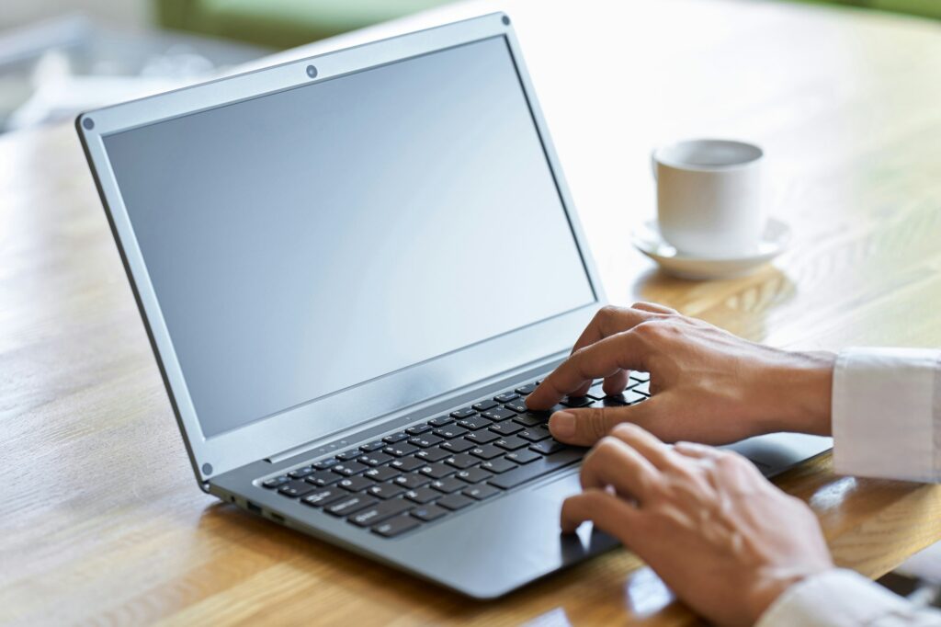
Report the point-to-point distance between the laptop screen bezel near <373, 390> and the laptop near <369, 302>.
2.3 in
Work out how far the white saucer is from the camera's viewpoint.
53.0 in
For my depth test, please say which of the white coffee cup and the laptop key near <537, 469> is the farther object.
the white coffee cup
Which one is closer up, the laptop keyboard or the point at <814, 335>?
the laptop keyboard
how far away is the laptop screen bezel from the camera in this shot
44.2 in
